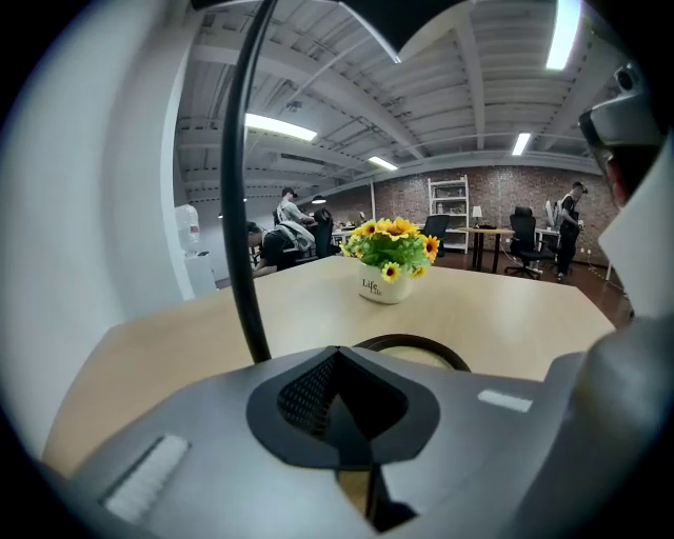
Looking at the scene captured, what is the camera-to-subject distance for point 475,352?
14.7cm

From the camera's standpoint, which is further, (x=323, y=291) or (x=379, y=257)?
(x=323, y=291)

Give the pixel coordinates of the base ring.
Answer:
(414,342)

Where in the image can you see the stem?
(240, 212)

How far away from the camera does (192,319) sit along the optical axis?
28.6 centimetres

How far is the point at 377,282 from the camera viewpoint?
11.92 inches

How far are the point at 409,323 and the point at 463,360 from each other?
99mm

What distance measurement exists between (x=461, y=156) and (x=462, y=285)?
495.9 centimetres

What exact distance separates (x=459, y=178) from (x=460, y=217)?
109.0 cm

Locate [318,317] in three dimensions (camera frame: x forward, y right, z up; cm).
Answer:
(28.2, -3.3, -9.1)

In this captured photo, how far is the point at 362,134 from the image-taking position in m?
2.803

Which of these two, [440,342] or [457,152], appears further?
[457,152]

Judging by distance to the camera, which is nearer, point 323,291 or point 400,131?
point 323,291

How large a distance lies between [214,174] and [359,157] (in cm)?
396.8

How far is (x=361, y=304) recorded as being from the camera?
1.018 feet

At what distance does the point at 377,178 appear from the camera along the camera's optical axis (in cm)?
457.9

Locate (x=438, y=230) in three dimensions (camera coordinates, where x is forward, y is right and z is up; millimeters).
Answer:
(1956, 1420, 530)

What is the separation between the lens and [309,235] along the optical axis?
162.3cm

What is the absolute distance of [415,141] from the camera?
2.867 meters
